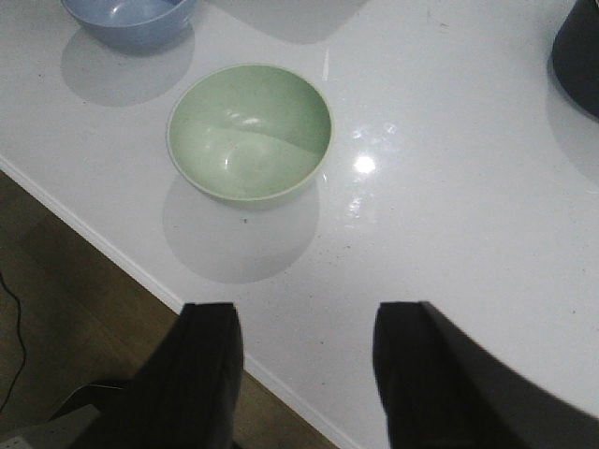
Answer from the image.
Next, the distance between pixel <413, 393> and pixel <93, 371>. (Unit: m) Tell me briefly.

It comes to 1.14 m.

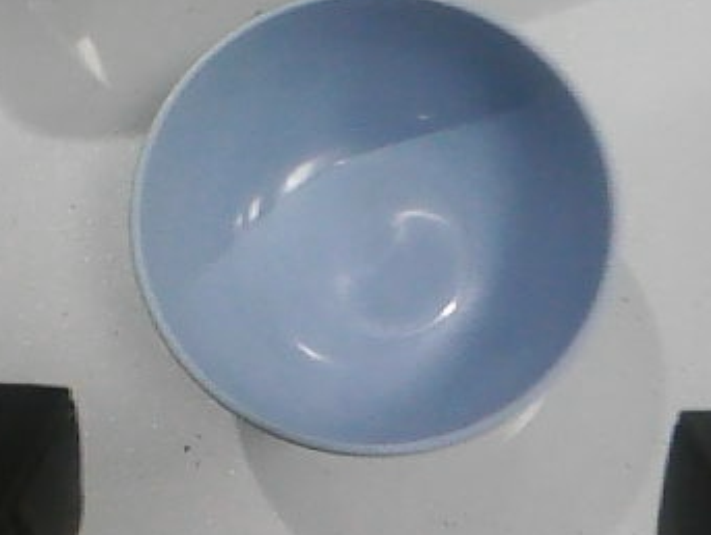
Next, the distance between pixel <521, 125> and pixel <332, 361>. (Unit: m) Tell me briefly.

It comes to 0.10 m.

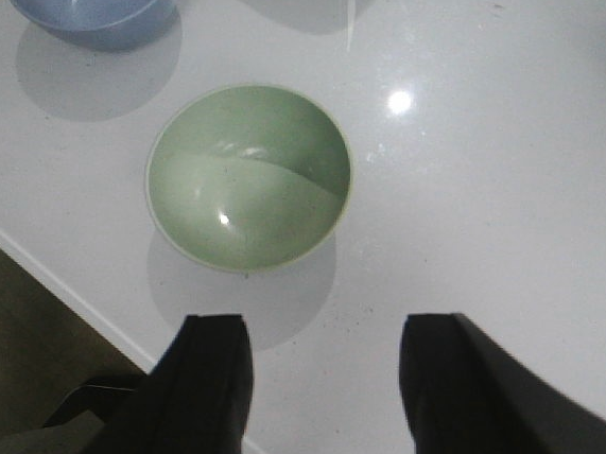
Next, the distance between pixel <41, 353> and pixel <464, 332>. (Unit: m) Tell me briefly.

It comes to 1.19 m.

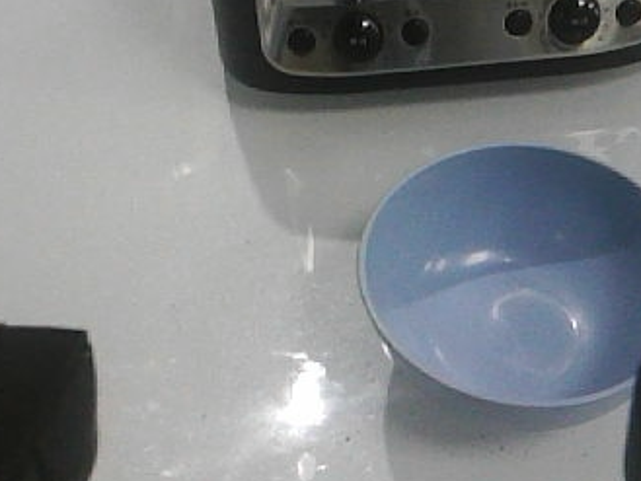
Next, the distance between pixel <554, 18> and pixel <258, 353>. (Unit: m) Tell me briefly.

It comes to 0.23 m.

